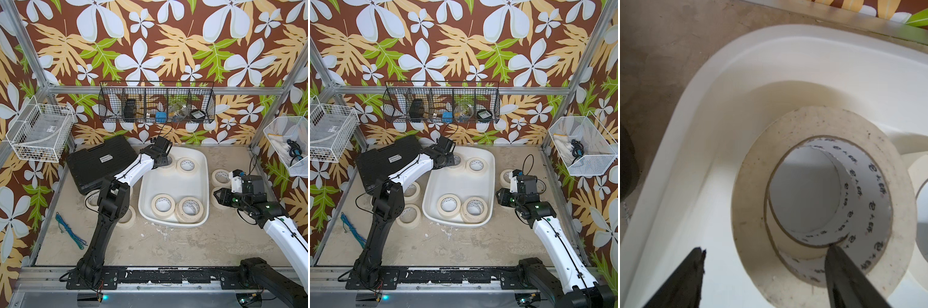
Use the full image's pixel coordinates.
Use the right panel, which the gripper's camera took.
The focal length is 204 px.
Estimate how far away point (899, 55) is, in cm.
12.5
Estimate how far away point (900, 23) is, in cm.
27.8
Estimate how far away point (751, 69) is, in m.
0.12
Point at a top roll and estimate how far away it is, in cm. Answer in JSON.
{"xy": [824, 123], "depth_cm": 12.6}
